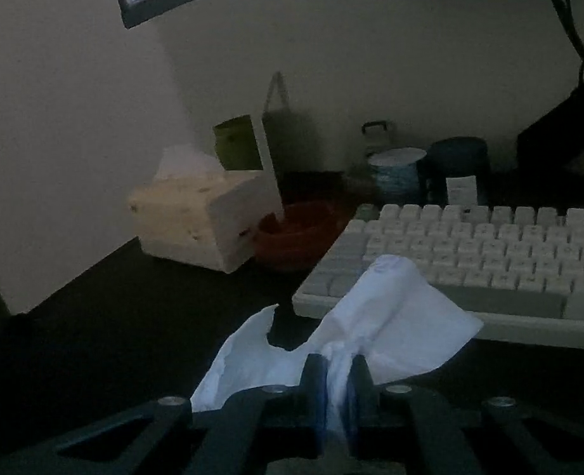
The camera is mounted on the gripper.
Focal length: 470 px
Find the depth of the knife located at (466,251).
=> no knife in view
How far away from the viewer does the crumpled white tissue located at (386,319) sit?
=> 14.8 centimetres
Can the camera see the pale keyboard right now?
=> yep
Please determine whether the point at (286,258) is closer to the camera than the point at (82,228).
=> yep
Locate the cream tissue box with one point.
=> (201,218)
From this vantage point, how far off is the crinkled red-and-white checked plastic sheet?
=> not in this picture
